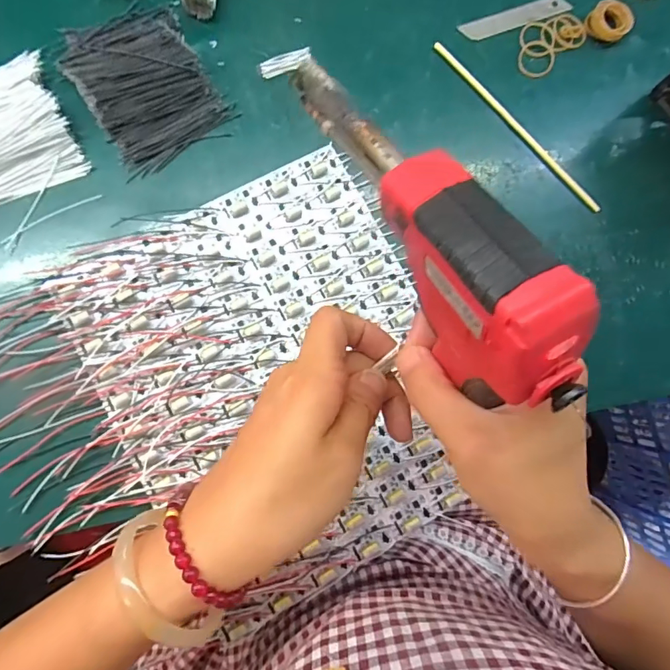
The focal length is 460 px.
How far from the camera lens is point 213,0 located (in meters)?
0.365

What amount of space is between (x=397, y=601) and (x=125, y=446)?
21.1cm

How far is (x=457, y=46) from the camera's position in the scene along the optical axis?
38.6 cm

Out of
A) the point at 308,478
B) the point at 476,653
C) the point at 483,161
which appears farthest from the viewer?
the point at 483,161

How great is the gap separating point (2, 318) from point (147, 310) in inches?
4.24

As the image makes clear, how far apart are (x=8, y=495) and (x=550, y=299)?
368 mm

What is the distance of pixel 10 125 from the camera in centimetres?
34.1

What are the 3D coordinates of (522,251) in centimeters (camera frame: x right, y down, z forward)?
(5.6, -2.5, 13.9)

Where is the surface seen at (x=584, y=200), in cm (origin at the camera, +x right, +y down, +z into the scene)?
(20.4, -11.0, 37.7)

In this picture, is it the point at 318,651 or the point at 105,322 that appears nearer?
the point at 318,651

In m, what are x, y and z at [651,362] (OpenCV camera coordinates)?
(0.249, 0.022, 0.362)

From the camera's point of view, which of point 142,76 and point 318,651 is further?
point 142,76

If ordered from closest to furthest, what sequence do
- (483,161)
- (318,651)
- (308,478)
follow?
(308,478)
(318,651)
(483,161)

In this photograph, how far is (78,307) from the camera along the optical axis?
1.125ft

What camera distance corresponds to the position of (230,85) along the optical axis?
0.373 metres

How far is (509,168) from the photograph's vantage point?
0.376 m

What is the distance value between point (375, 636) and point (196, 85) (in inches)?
15.84

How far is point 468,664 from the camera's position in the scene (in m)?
0.220

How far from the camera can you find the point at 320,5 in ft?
1.273

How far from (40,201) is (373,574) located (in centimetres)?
38.7

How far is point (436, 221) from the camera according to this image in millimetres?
150

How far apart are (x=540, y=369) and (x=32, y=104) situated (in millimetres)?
395
